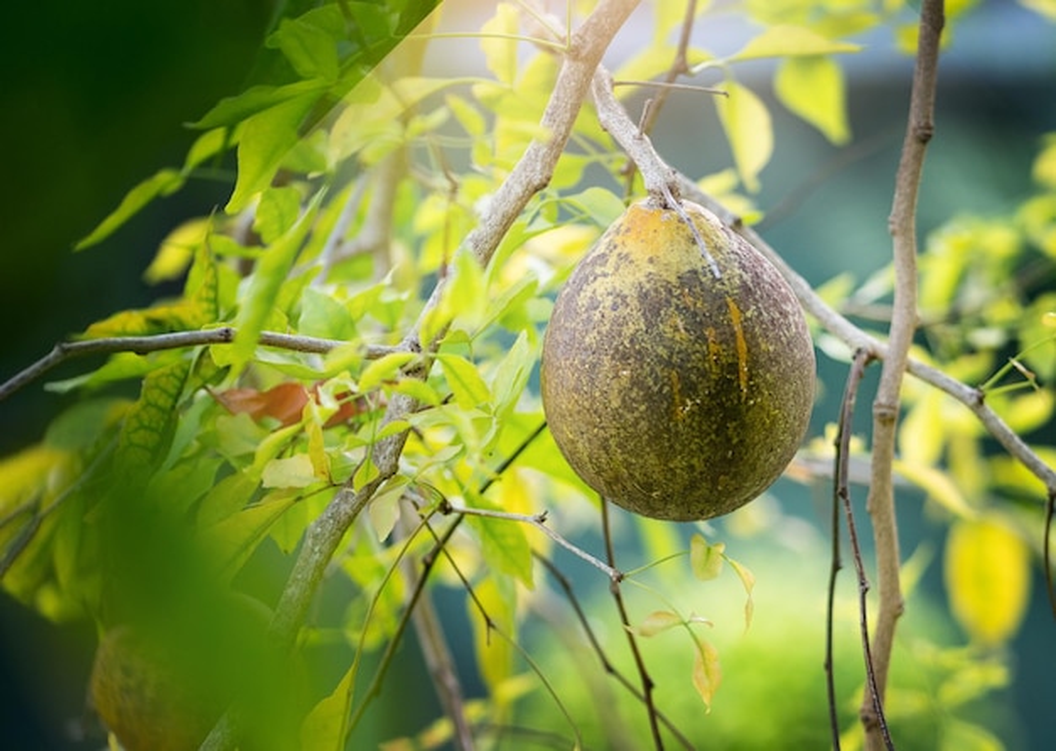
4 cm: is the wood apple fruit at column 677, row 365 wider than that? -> yes
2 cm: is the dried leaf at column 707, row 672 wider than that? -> no
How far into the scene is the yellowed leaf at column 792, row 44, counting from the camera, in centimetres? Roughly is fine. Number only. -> 62
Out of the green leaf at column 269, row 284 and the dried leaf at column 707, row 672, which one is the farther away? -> dried leaf
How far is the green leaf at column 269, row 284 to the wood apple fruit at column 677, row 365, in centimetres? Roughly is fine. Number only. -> 13
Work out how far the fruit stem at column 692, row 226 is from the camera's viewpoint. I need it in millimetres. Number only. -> 438
